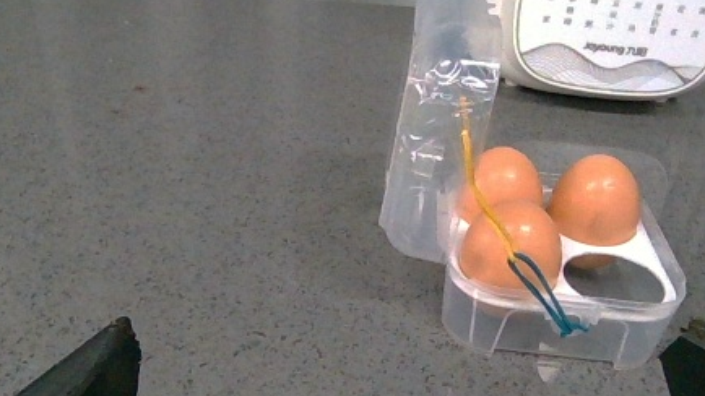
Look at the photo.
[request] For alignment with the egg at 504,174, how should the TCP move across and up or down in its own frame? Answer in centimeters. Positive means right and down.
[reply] [6.7, 7.0]
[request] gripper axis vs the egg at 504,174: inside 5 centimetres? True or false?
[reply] False.
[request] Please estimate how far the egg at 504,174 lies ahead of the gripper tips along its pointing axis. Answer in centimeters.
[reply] 19.5
